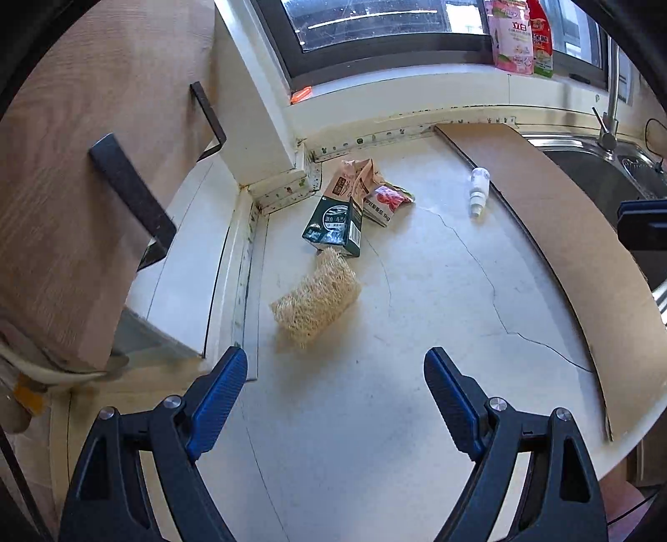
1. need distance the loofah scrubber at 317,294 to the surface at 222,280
0.114 m or so.
